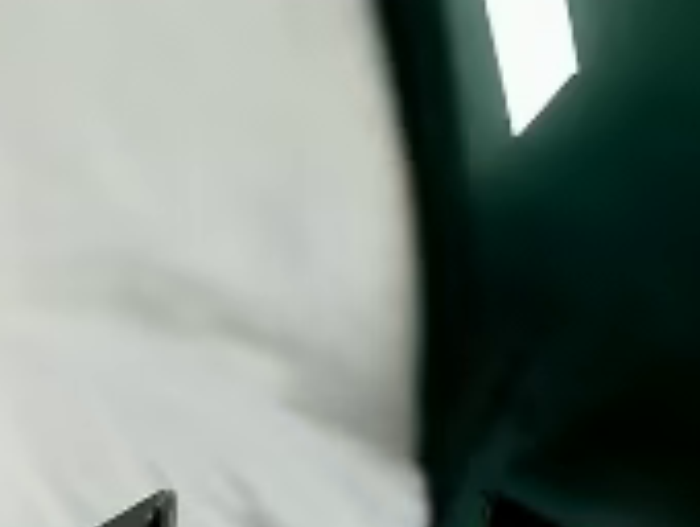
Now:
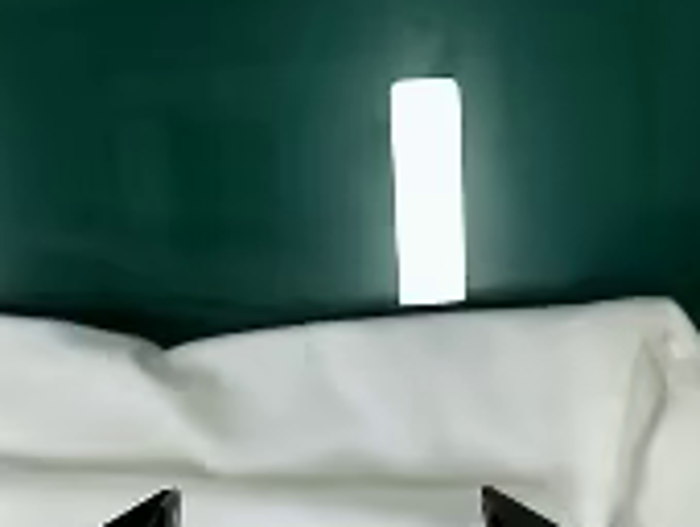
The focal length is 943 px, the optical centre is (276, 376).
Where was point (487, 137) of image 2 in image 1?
out of view
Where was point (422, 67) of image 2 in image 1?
out of view
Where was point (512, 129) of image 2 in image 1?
out of view
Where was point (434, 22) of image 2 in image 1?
out of view
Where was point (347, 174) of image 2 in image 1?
out of view
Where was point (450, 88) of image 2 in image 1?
out of view
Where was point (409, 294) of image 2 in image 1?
out of view
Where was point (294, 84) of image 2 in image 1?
out of view
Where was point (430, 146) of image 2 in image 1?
out of view
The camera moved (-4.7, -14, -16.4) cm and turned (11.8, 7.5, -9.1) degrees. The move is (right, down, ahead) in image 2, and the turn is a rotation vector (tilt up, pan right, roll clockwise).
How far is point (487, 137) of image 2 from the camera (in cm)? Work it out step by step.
Same point in image 1: out of view, so can't triangulate
Depth ≈ 25.1 cm
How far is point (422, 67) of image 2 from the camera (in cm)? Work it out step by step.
Same point in image 1: out of view, so can't triangulate
Depth ≈ 25.3 cm
